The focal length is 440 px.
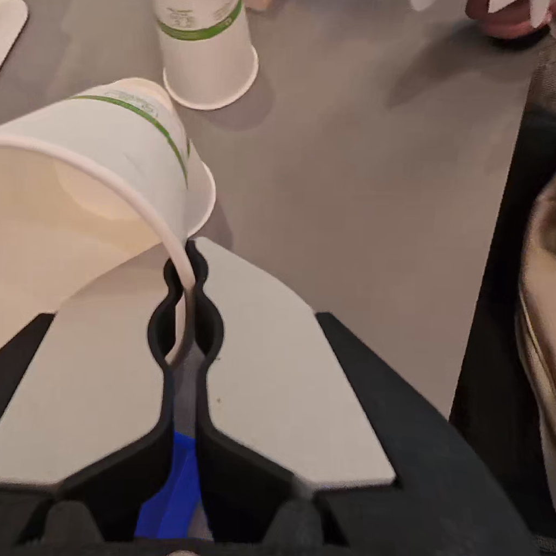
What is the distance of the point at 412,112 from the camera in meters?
0.391

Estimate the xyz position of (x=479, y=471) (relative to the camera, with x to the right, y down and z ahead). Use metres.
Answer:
(0.028, 0.028, 0.072)

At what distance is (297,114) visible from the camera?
0.392 metres

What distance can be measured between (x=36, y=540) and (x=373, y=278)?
314mm

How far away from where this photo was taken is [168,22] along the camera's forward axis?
12.52 inches

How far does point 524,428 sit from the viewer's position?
45.1cm

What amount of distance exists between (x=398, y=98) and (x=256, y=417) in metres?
0.379

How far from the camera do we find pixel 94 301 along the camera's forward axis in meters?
0.092

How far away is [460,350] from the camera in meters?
0.335

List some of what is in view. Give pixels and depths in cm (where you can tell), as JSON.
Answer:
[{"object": "grey table", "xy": [374, 148], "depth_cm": 38.2}, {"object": "green band", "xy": [145, 114]}, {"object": "upside-down cup", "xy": [201, 19], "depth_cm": 31.5}]

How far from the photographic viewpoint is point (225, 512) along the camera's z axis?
29.4cm

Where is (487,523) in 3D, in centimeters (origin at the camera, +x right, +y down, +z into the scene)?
(2.6, 3.2, 6.5)

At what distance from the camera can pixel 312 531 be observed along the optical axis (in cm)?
5.9
